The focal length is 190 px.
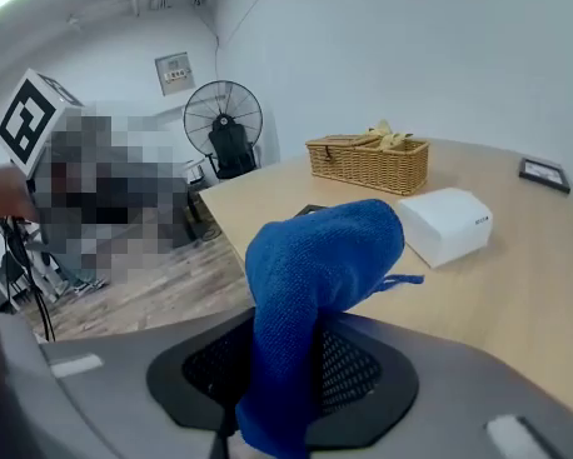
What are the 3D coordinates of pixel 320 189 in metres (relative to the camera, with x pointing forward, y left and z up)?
(0.460, -0.086, 0.099)

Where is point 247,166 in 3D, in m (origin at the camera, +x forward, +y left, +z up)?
(2.513, 0.549, 0.865)

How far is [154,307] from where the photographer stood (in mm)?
1220

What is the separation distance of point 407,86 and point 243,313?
45.40 inches

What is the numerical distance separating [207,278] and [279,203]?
122.0 cm

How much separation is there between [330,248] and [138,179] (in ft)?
0.555

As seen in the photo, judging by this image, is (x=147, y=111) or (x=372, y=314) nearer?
(x=372, y=314)

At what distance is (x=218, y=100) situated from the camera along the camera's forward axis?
76.37 inches

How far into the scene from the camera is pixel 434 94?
61.8 cm

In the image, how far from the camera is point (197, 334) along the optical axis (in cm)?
7.0

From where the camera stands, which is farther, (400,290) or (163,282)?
(163,282)

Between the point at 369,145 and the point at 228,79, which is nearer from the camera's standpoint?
the point at 369,145

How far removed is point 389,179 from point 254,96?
7.124 ft

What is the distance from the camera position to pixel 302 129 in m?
1.543

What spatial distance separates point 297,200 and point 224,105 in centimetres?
225.8

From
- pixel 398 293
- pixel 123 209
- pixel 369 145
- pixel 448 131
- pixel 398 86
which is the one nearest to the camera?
pixel 123 209

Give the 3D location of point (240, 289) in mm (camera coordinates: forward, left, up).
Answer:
(1251, 309, -411)

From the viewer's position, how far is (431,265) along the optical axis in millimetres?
192

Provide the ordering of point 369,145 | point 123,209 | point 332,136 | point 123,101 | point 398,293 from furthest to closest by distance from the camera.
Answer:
point 123,101 > point 332,136 > point 369,145 > point 398,293 > point 123,209

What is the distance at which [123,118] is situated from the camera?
1.856m

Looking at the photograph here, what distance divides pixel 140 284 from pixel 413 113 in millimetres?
2354

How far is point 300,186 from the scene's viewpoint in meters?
0.502

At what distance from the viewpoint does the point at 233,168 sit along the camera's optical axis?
7.905ft
